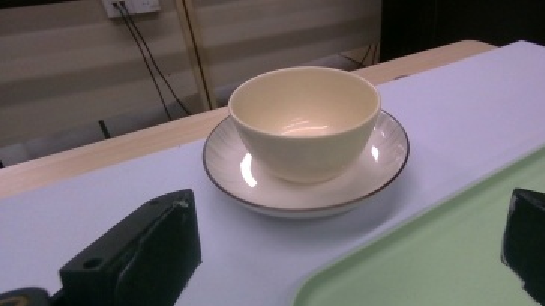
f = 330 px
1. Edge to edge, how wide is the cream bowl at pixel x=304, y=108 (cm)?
10.1 centimeters
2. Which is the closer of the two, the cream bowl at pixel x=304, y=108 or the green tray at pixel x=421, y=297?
the green tray
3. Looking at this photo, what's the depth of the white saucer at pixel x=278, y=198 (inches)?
10.6 inches
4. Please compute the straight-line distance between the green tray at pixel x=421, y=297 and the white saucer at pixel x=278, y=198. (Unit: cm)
13.1 centimeters
